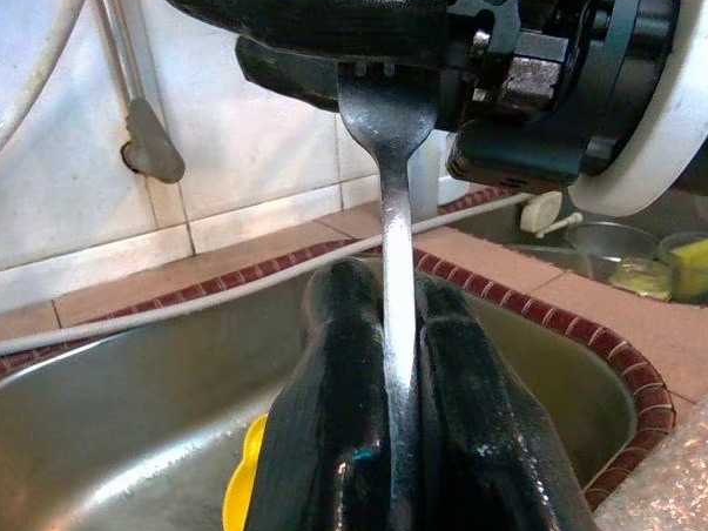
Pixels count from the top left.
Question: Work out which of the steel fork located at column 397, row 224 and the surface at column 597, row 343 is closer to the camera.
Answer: The steel fork located at column 397, row 224.

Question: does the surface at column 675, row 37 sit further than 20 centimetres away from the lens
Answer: No.

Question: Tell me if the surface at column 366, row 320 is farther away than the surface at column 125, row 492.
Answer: No.

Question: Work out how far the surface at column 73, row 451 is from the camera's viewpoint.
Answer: 37.1 centimetres.

